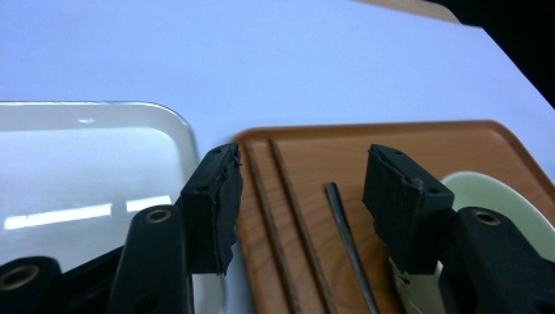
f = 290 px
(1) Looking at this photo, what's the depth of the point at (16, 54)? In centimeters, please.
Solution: 19.1cm
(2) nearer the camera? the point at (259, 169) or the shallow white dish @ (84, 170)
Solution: the shallow white dish @ (84, 170)
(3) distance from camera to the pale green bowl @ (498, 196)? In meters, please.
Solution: 0.191m
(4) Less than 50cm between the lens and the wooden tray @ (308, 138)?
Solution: yes
